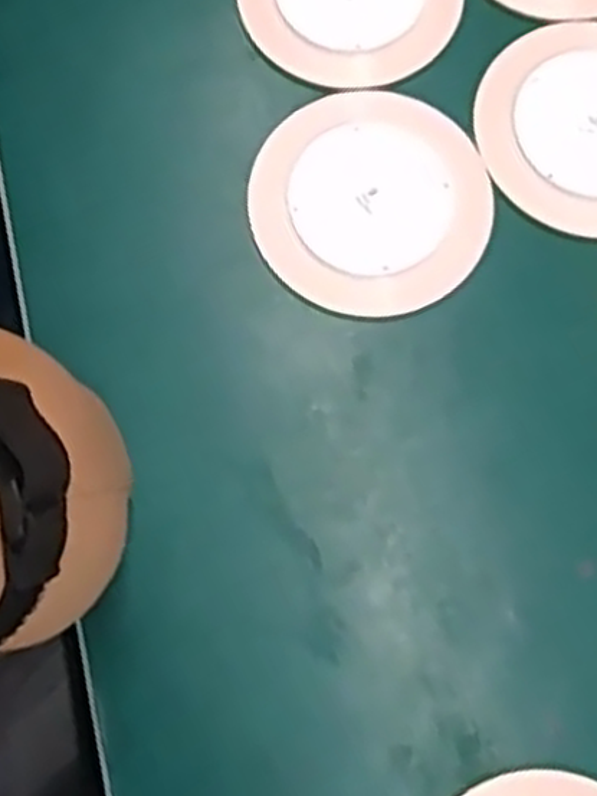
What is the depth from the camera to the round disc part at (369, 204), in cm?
43.5
